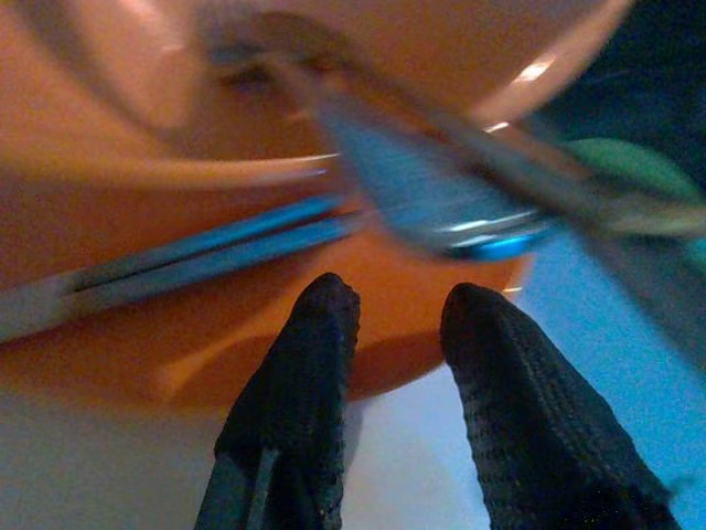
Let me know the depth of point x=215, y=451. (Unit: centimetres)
Around 6.1 cm.
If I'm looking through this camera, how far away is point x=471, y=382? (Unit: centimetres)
Around 8.2 cm.
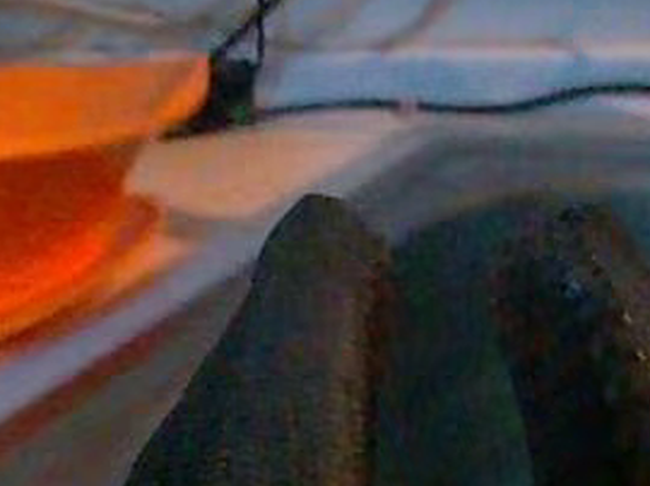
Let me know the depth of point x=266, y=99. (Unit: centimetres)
Around 58.2 cm.
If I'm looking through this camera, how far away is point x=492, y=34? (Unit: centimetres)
Around 53.2 cm.
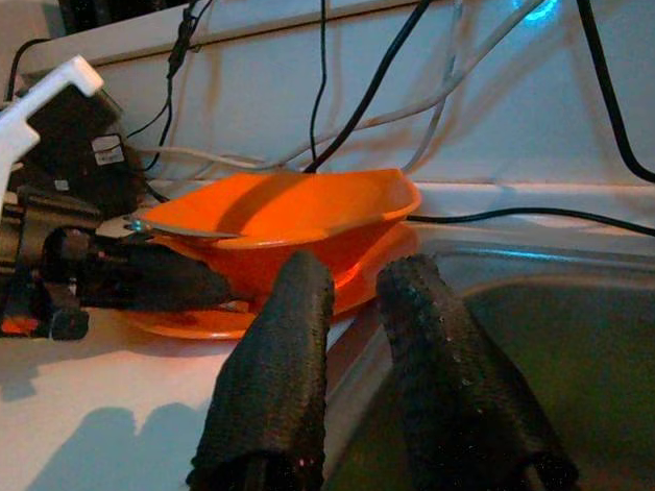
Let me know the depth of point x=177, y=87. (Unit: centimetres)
Around 50.4 cm.
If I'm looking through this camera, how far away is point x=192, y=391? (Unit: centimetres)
Around 19.8 cm.
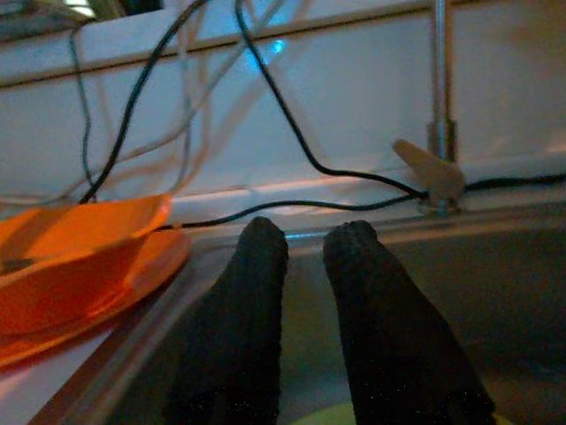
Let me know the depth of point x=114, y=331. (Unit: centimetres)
Around 23.7 cm.
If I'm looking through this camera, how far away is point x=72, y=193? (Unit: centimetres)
Around 42.4 cm.
